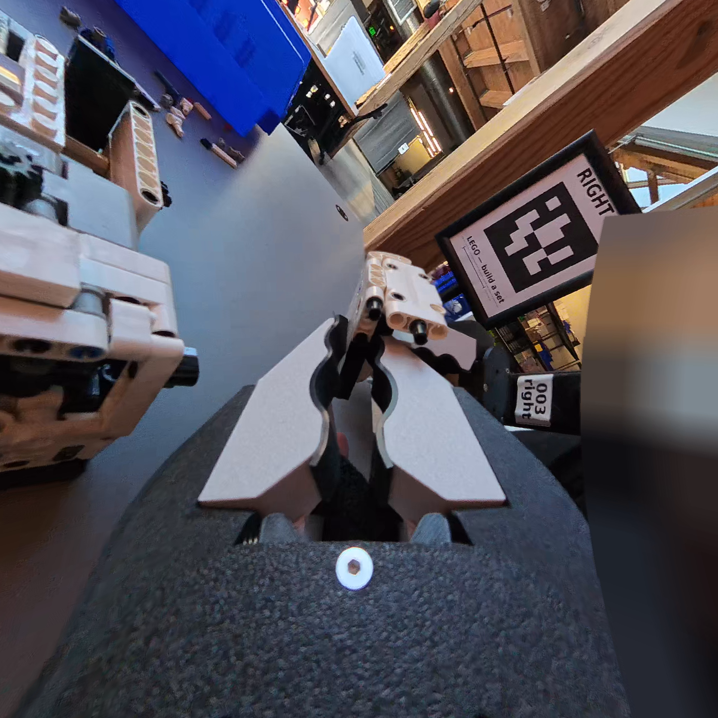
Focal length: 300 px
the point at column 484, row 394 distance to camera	22.0 cm
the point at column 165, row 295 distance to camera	8.4 cm
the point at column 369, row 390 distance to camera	29.4 cm
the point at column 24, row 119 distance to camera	7.8 cm
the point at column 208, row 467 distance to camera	7.0 cm
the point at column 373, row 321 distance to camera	11.5 cm
